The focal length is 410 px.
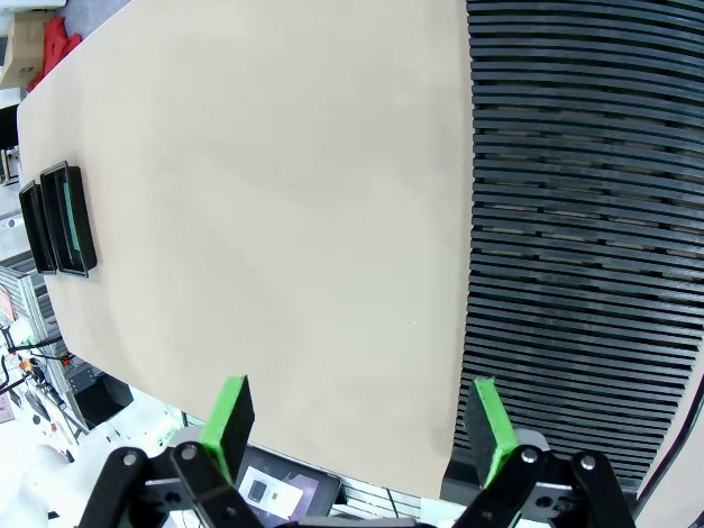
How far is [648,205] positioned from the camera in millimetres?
197

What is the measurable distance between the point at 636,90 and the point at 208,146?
1.214 ft

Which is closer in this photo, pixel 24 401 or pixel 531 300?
pixel 531 300

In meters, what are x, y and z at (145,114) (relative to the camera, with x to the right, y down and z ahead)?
(-0.244, -0.179, 0.412)

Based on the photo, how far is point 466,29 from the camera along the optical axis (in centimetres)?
23.7

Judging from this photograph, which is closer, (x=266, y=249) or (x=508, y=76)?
(x=508, y=76)

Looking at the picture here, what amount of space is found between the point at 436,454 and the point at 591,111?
1.078 feet

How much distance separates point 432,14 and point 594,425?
32.7 cm

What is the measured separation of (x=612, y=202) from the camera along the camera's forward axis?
209 millimetres

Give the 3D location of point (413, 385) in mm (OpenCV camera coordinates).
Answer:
(56, 110, 348)

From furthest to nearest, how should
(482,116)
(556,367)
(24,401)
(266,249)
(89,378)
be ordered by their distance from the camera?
(24,401), (89,378), (266,249), (556,367), (482,116)

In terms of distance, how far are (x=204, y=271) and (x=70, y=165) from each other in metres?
0.360

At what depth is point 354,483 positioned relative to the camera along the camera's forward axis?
2.093 ft

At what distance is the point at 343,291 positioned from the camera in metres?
0.353

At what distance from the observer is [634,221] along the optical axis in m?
0.205

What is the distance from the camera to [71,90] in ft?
1.595

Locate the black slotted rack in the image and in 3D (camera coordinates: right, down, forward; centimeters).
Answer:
(590,220), at (14.8, -2.8, 22.0)

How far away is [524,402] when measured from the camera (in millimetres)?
277
